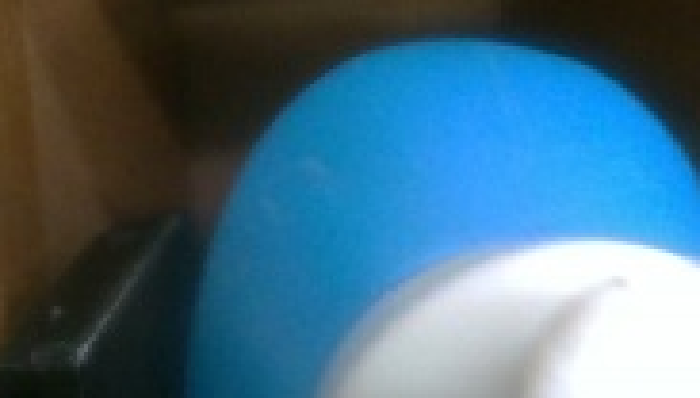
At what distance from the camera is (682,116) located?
0.436 feet

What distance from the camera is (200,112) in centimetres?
24.2

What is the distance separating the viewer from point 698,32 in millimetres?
125

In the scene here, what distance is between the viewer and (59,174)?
0.091 m

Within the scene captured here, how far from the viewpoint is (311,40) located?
24.3 cm

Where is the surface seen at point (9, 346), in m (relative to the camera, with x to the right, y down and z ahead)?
(-0.028, 0.012, 0.067)

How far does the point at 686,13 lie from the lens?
0.421ft

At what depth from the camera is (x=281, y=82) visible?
0.799 ft

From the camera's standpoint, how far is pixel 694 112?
0.129 meters

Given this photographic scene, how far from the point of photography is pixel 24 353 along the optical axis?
65mm
